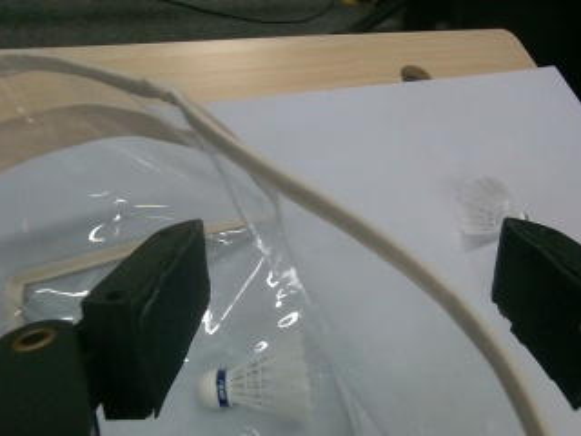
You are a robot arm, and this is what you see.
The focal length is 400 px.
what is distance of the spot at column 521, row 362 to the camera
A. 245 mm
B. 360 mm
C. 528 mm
B
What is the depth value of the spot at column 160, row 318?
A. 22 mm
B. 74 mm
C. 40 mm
B
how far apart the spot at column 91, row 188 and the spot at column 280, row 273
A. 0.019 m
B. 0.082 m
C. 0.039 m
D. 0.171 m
D
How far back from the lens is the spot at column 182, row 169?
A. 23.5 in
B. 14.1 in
B
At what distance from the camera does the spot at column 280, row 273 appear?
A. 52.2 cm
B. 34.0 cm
B
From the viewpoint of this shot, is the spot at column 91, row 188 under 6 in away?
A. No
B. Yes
A
